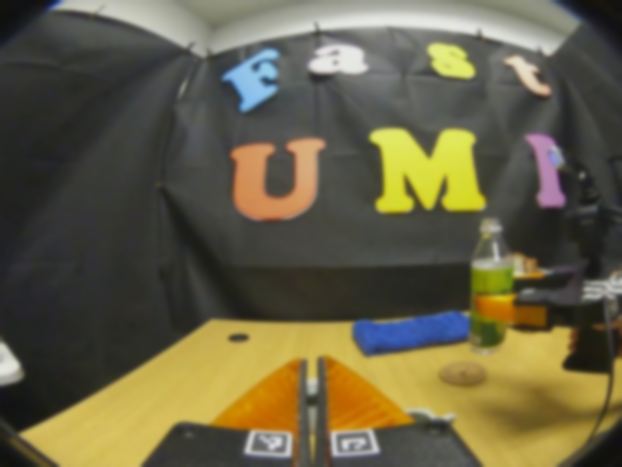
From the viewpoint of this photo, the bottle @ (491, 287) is 0.245 meters away.
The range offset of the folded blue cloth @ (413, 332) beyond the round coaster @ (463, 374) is 0.186 meters.
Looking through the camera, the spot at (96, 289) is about 0.542 meters away.
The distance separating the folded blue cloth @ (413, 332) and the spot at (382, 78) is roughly 0.917 meters.
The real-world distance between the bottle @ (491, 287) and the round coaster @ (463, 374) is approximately 0.223 meters.
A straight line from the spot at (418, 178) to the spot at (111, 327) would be 1.022 meters long.
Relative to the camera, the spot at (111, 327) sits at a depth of 0.559 meters.
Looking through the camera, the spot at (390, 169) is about 0.727 meters away.
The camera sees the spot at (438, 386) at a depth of 0.316 meters.
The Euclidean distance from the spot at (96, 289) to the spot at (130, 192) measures 0.356 meters.
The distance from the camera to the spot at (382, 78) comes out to 0.767 meters.
